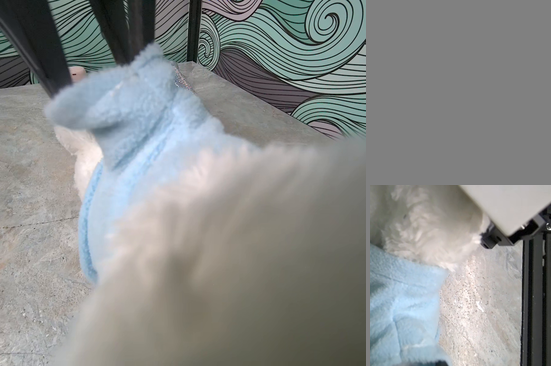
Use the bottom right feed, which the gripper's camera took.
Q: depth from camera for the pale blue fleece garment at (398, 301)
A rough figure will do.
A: 10 cm
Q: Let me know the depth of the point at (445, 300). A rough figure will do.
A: 30 cm
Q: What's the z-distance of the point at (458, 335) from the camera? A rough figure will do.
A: 30 cm
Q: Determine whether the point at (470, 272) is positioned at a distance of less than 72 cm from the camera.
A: yes
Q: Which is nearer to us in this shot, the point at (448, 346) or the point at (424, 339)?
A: the point at (424, 339)
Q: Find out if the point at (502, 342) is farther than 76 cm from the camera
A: no
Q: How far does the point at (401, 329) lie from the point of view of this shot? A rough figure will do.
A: 8 cm
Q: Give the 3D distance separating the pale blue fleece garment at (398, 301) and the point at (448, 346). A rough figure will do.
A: 22 cm
